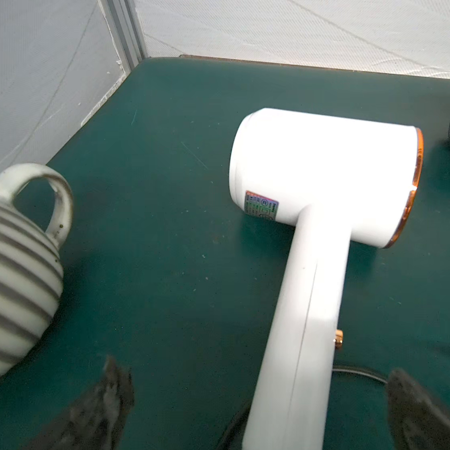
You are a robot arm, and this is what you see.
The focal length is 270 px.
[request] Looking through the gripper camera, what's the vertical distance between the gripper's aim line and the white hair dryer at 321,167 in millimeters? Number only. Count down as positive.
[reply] -49
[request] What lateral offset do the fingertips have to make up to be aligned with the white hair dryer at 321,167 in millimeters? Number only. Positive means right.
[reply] +38
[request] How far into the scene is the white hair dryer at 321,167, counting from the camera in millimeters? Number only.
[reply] 156
